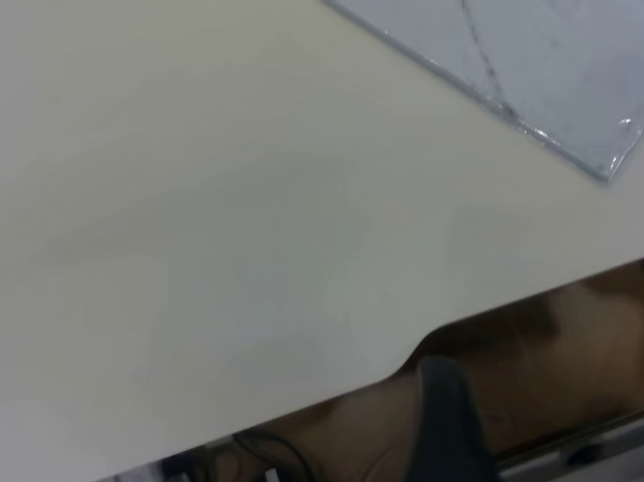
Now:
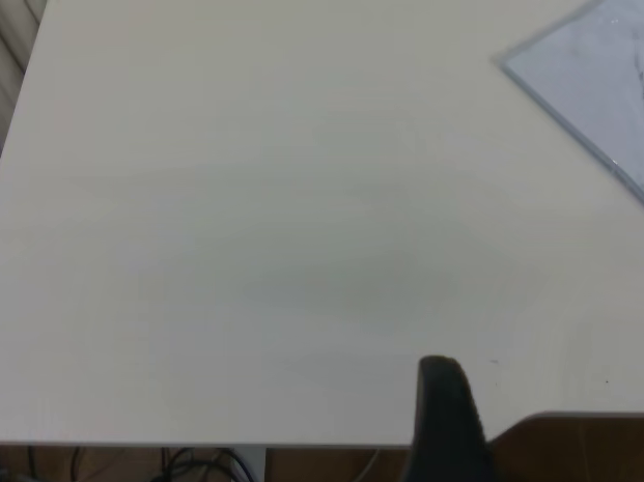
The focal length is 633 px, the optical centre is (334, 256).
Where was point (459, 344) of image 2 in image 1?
[349, 291]
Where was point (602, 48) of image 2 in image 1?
out of view
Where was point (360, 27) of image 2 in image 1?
out of view
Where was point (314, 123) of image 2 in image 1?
[141, 108]
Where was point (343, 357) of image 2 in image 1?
[249, 339]
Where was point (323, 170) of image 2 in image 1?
[167, 157]
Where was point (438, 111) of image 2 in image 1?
[262, 58]
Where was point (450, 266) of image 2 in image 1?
[320, 219]
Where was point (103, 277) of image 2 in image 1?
out of view
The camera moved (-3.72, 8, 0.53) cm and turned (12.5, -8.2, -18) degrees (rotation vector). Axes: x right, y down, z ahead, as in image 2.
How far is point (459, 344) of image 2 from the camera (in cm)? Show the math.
Match in image 1: (349, 291)
Lens distortion: small
Without the rotation = (349, 291) rotated by (-12.5, 8.2, 18) degrees = (407, 451)
Disparity in y = 451 − 344 = 107 px
Pixels from centre = 451 − 256 = 195 px
Depth = (focal length × move down − pixels from centre × move ahead) ÷ disparity = (633 × 8 − 195 × 0.53) ÷ 107 = (5064 − 103.35) ÷ 107 = 4960.65 ÷ 107 = 46.4 cm
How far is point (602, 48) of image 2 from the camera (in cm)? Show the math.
Match in image 1: out of view, so can't triangulate
Estimated depth ≈ 57.9 cm
